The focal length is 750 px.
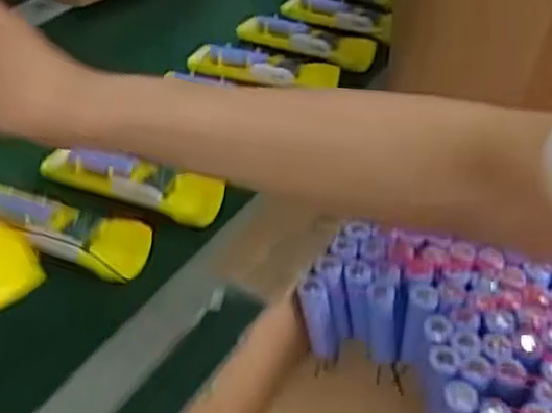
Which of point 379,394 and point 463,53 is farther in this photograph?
point 463,53

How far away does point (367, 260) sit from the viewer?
19.51 inches

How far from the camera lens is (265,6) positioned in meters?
1.01

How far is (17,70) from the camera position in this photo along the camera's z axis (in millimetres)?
402

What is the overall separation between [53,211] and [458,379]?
0.33 meters

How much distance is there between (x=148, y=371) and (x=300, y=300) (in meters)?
0.12

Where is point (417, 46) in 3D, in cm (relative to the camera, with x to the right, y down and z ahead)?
(14.1, -15.9, 73.8)

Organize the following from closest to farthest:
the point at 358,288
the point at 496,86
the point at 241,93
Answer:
the point at 241,93, the point at 358,288, the point at 496,86

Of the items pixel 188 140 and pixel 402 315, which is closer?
pixel 188 140

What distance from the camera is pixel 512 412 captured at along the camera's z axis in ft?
1.34

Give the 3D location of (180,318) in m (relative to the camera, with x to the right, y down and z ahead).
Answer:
(-0.070, 0.081, 0.549)

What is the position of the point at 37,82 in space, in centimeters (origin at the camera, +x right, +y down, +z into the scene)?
(-13.0, -6.7, 40.4)

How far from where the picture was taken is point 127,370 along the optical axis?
51.5cm

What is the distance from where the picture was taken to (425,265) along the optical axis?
49.0 centimetres

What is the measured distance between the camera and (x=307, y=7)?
2.734 feet

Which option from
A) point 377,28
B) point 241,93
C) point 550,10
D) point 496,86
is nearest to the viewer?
point 241,93

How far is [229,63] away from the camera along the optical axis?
75.7cm

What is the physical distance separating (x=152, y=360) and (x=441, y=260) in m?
0.21

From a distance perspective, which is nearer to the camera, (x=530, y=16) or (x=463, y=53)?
(x=530, y=16)

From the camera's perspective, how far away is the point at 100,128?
1.357ft

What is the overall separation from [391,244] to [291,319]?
0.09 meters

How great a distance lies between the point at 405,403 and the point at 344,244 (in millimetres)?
109

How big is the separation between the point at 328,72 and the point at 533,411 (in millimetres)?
431
